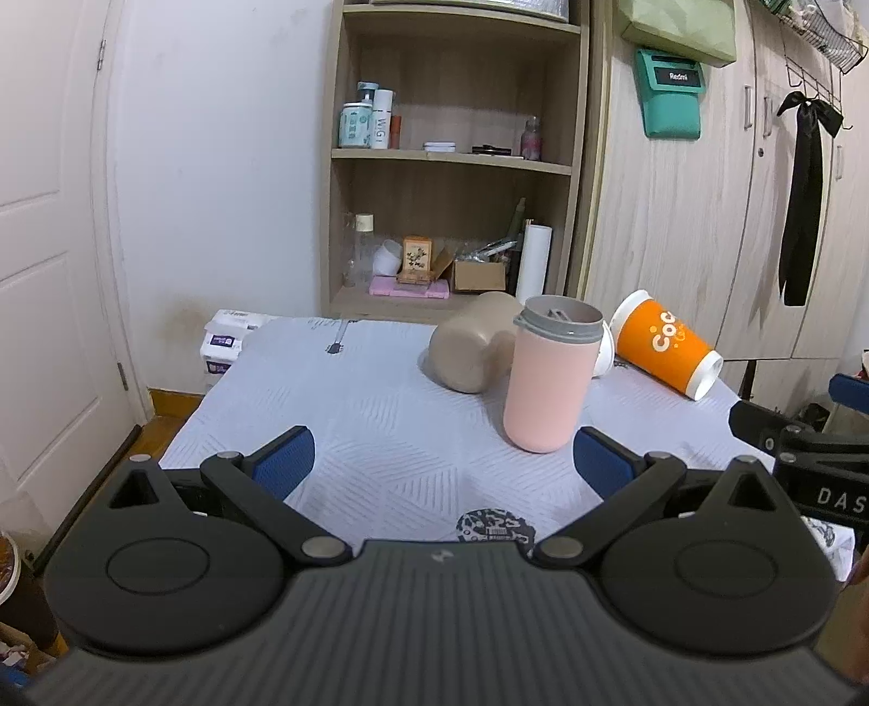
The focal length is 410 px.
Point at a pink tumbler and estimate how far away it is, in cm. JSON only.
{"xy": [559, 334], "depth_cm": 25.6}
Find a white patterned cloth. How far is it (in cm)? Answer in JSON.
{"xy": [411, 454], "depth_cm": 29.1}
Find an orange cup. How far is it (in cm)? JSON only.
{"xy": [653, 339], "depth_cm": 41.3}
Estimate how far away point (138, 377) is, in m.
1.185
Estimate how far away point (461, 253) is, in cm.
94.0
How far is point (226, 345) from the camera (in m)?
0.869
